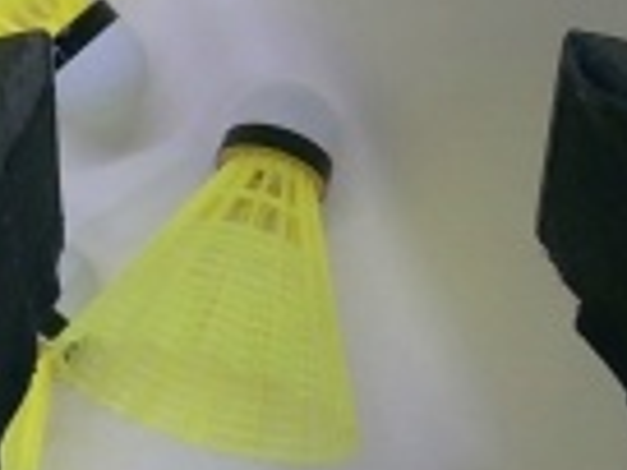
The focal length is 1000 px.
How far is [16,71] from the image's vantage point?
0.316ft

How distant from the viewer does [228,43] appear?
24.5 cm

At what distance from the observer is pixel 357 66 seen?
240mm

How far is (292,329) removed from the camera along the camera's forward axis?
0.696 ft

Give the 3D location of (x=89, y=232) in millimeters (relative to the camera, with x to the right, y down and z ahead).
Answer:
(-53, -1, 233)

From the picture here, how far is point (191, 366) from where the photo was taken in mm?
216

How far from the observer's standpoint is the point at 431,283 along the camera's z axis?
0.807 ft

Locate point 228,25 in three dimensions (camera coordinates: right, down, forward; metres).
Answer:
(-0.022, -0.052, 0.245)

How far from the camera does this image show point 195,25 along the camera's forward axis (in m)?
0.244

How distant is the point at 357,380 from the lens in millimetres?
242

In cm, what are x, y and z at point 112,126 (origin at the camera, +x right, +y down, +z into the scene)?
(-4.8, -2.6, 23.5)

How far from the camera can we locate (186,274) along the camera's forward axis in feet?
0.697

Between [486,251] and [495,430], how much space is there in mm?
47
